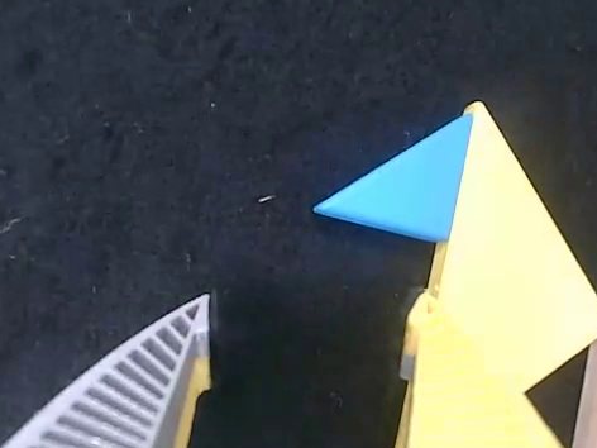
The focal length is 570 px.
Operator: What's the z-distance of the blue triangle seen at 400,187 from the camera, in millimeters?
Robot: 149
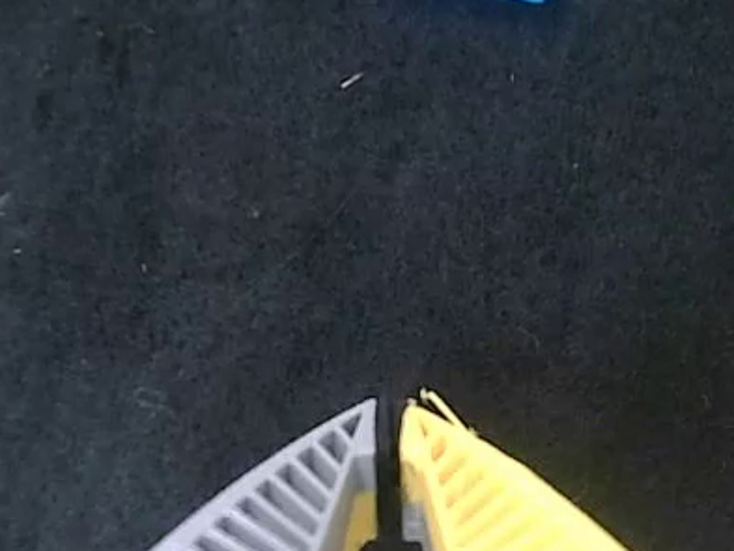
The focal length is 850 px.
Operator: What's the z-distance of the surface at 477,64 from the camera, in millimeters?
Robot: 144
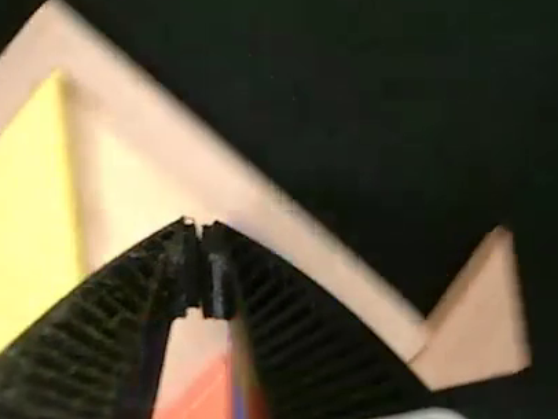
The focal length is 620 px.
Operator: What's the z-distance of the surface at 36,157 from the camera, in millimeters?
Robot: 140
